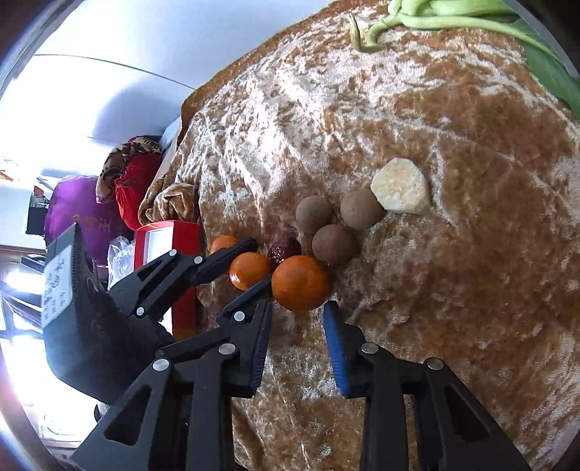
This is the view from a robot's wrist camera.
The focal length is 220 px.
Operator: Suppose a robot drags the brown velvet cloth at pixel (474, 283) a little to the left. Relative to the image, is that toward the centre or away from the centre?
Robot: Toward the centre.
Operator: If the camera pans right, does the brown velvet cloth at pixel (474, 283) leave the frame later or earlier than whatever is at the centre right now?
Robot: Later.
